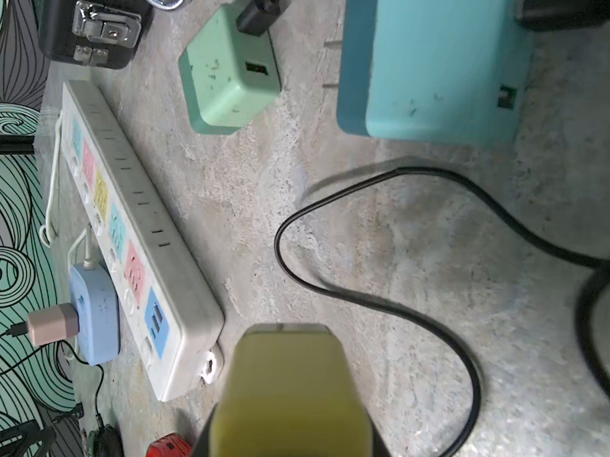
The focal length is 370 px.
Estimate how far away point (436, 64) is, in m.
0.094
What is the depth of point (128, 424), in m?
0.413
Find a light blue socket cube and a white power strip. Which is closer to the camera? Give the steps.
Light blue socket cube: at (437, 46), depth ≈ 9.3 cm
White power strip: at (167, 297), depth ≈ 22.4 cm
Depths: 9.3 < 22.4
Closer to the camera: light blue socket cube
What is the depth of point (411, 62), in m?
0.098
